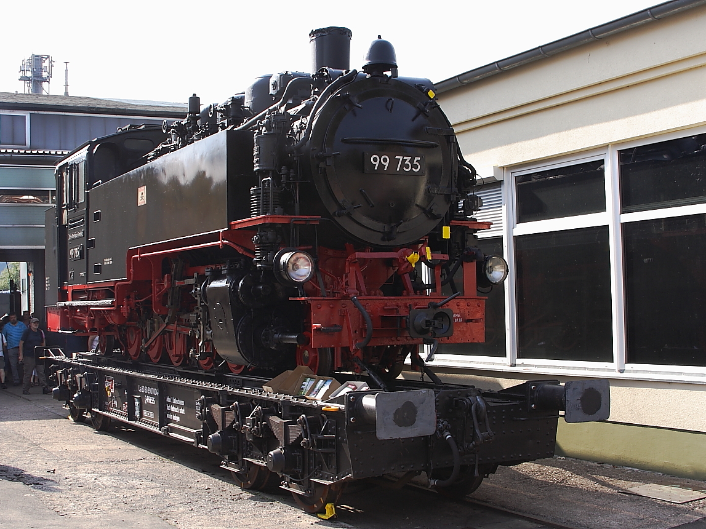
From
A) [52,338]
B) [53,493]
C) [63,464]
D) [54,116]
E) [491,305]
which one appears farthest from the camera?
[54,116]

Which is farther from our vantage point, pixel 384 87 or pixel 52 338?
pixel 52 338

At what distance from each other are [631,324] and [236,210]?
13.1 ft

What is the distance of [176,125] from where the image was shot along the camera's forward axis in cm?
833

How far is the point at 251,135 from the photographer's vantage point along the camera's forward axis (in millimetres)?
6488

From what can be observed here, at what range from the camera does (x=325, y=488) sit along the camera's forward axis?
531cm

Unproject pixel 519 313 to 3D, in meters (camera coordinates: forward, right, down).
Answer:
(8.70, 1.92, 0.56)

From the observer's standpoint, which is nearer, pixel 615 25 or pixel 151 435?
pixel 615 25

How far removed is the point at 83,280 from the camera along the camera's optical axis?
9.88 m

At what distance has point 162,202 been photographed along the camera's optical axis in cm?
759

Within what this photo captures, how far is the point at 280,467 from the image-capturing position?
5.40 m

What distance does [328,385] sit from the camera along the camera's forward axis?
215 inches

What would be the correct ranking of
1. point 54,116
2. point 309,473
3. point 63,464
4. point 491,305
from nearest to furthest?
point 309,473
point 63,464
point 491,305
point 54,116

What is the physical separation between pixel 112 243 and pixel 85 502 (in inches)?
145

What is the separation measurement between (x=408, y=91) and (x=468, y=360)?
13.3 feet

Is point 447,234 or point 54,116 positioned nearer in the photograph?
point 447,234

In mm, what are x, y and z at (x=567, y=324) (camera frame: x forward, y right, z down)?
(8093, 2294, 643)

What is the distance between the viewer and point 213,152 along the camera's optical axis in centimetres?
659

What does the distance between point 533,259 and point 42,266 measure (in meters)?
16.0

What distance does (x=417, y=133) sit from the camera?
6.36m

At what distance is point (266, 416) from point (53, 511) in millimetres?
1728

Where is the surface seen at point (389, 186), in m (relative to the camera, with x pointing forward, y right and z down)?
(6.19, 0.30, -0.64)

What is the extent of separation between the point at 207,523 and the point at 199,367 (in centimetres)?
251
